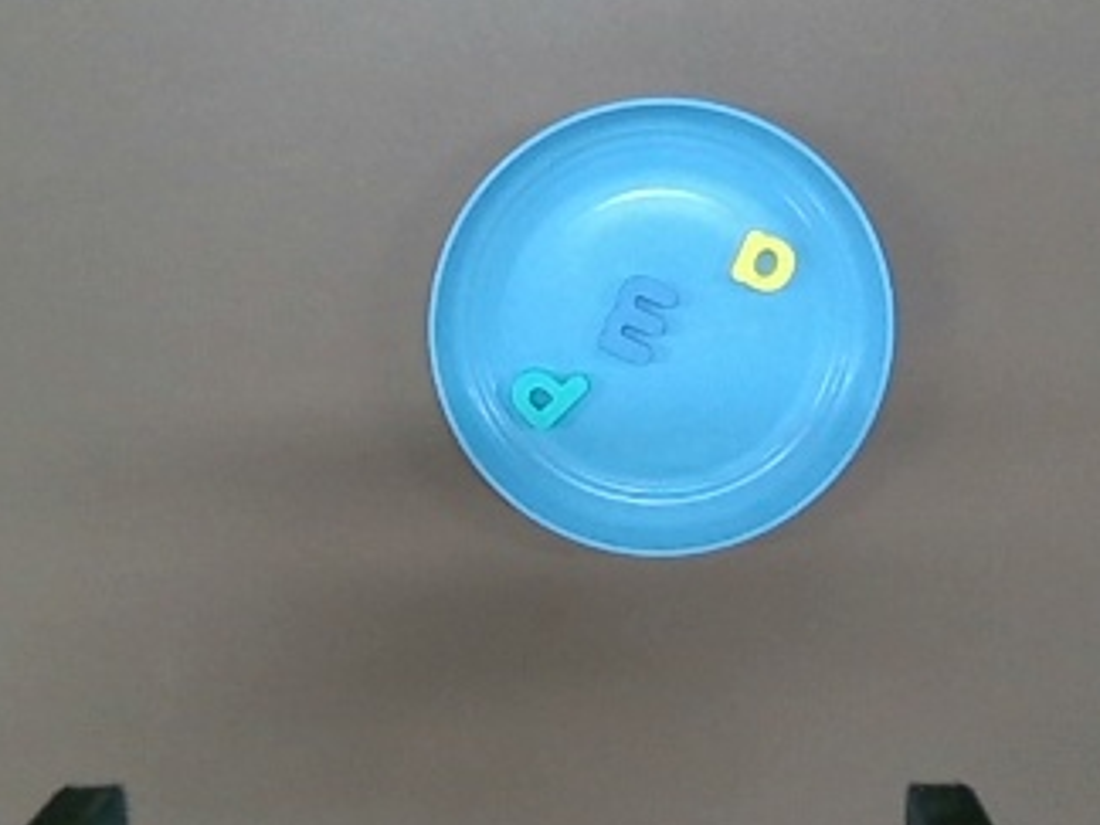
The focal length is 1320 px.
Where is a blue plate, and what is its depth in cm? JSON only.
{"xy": [714, 439], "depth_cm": 58.3}
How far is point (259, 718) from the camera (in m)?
0.606
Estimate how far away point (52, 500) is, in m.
0.589
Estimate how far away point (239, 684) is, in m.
0.604
